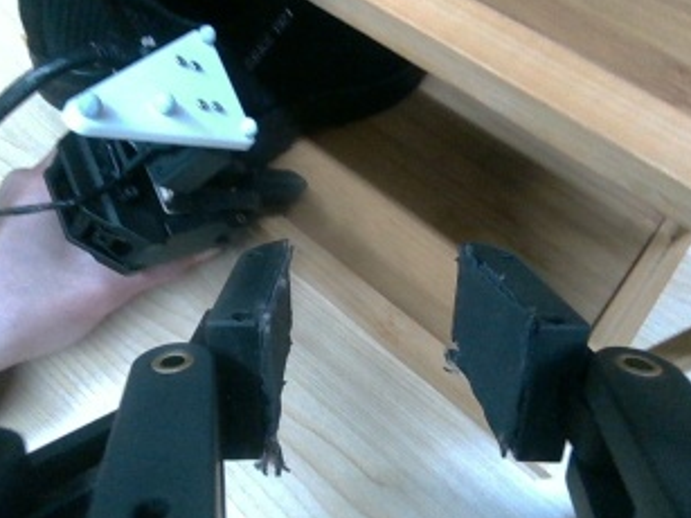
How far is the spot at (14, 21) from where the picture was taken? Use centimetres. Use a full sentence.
In camera coordinates, the spot at (14, 21) has a depth of 38.5 cm.

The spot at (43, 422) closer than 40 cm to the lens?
Yes

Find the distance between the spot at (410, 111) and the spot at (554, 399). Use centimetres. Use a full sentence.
A straight line from the spot at (410, 111) to the spot at (554, 399) would be 31.1 cm long.

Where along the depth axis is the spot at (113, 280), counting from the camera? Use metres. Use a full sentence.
The spot at (113, 280) lies at roughly 0.228 m from the camera.

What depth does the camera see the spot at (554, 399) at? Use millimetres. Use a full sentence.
The spot at (554, 399) lies at roughly 78 mm from the camera.

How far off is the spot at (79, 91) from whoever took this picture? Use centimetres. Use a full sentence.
Relative to the camera, the spot at (79, 91) sits at a depth of 30.2 cm.

